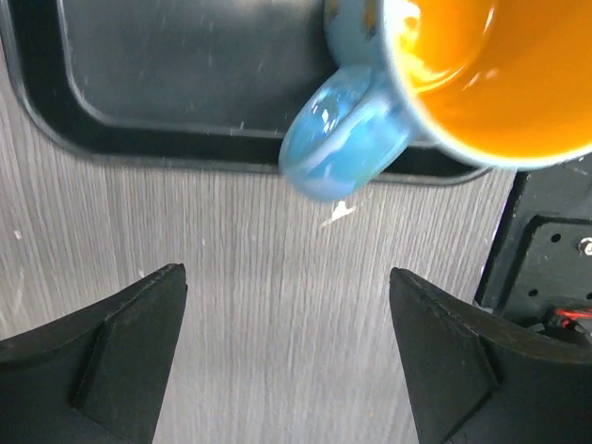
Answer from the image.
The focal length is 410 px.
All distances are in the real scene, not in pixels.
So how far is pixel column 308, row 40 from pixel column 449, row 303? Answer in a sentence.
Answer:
A string stretched from pixel column 308, row 40 to pixel column 449, row 303 would measure 14.7 cm.
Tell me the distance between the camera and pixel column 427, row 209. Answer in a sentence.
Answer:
By my estimate, pixel column 427, row 209 is 24.2 cm from the camera.
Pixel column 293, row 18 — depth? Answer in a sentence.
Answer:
From the viewpoint of this photo, pixel column 293, row 18 is 19.3 cm away.
